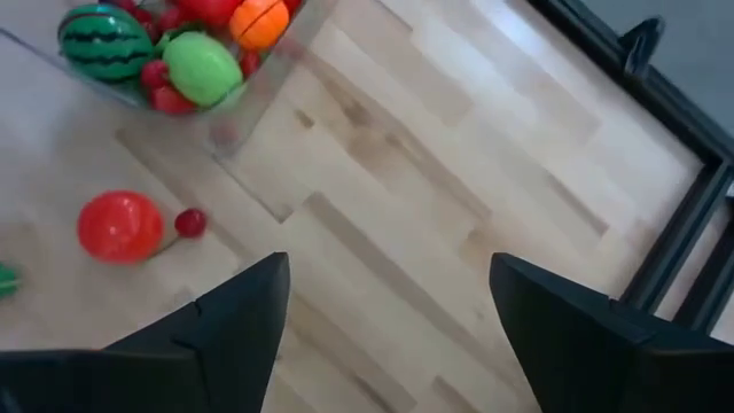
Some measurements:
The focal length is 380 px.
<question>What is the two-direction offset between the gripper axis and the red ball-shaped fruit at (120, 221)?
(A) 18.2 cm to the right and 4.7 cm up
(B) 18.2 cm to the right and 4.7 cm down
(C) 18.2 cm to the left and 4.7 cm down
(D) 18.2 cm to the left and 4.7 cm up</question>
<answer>(C) 18.2 cm to the left and 4.7 cm down</answer>
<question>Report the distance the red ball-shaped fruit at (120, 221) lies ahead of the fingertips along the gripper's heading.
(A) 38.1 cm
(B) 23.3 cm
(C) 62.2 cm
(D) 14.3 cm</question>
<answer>(D) 14.3 cm</answer>
